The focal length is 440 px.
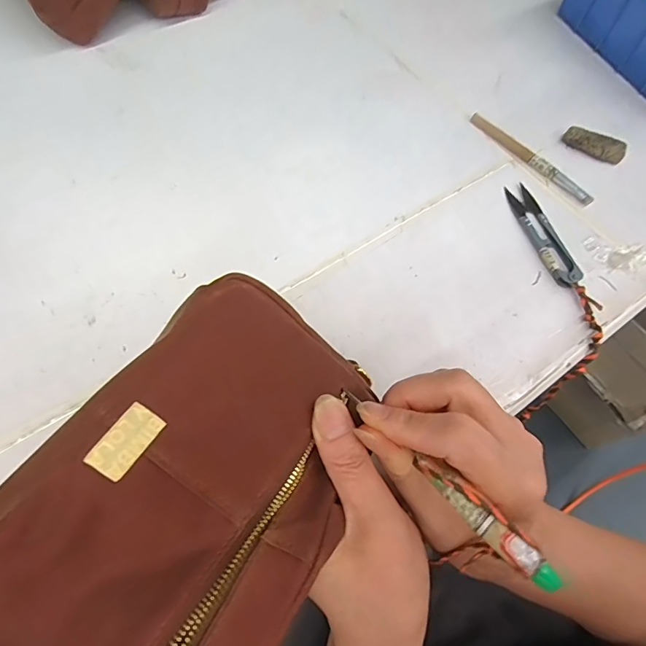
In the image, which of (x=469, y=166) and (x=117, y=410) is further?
(x=469, y=166)

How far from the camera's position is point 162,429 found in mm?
176

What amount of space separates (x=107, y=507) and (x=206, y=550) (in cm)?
4.2

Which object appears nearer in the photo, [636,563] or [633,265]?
[636,563]

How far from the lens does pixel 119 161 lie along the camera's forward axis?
361mm

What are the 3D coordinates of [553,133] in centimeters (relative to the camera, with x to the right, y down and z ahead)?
(21.6, -17.7, 41.5)

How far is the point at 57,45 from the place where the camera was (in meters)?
0.439

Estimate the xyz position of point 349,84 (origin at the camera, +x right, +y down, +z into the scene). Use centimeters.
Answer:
(2.6, -23.0, 42.6)

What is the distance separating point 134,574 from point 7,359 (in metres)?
0.197

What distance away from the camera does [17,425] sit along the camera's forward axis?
0.266 meters

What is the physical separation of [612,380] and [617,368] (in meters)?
0.027

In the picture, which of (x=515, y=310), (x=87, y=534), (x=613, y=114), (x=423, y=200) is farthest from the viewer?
(x=613, y=114)

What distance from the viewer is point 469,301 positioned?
1.064 feet

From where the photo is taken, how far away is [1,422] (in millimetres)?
266

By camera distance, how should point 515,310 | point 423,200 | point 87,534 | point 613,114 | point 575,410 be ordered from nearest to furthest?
point 87,534, point 515,310, point 423,200, point 613,114, point 575,410

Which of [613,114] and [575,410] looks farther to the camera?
[575,410]

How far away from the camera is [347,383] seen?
0.224 metres

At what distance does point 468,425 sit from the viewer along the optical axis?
0.183m

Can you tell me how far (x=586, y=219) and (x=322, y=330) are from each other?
0.798 ft

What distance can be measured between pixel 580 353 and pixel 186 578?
282mm

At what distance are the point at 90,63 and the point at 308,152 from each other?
9.66 inches

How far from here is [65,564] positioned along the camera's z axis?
0.150 metres

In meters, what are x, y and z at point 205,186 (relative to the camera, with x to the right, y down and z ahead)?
(-0.094, -0.110, 0.354)
